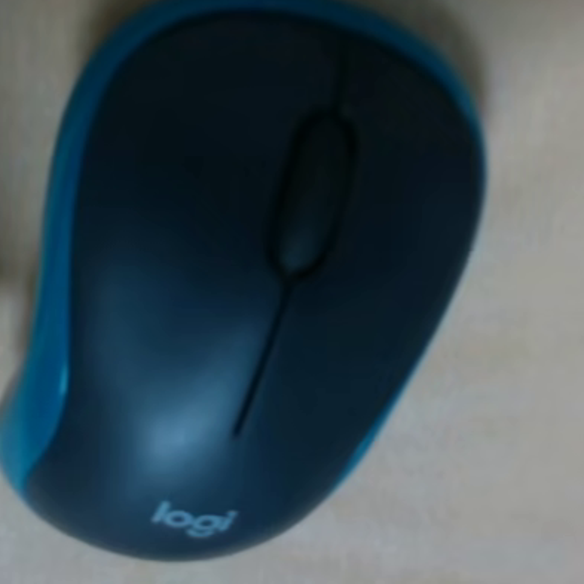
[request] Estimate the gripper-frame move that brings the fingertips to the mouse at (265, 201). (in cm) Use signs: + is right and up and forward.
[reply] (-0.6, 3.8, -0.3)
